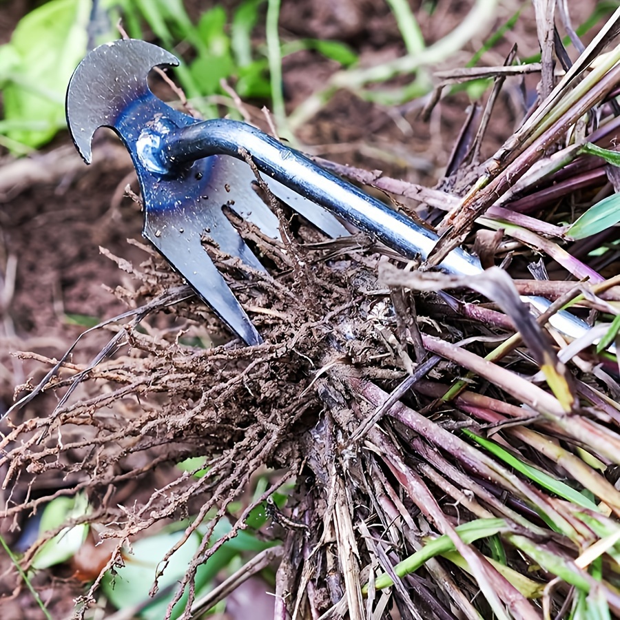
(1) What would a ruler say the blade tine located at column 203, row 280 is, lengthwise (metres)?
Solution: ~0.058 m
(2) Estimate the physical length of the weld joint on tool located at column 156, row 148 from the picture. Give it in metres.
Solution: ~0.021 m
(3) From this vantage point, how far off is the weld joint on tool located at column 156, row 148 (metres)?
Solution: ~0.329 m
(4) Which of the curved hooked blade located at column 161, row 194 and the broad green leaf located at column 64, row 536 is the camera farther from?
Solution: the broad green leaf
